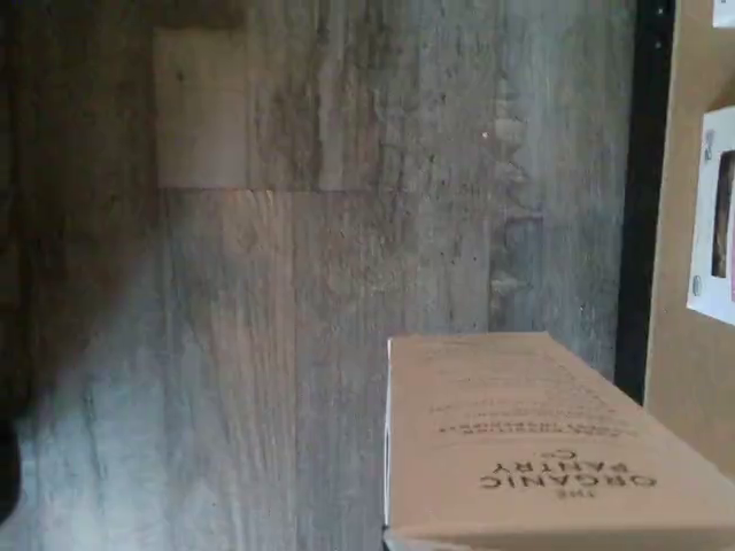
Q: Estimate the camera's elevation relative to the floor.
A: 19.8 inches
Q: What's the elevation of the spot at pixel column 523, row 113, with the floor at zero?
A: 0.0 inches
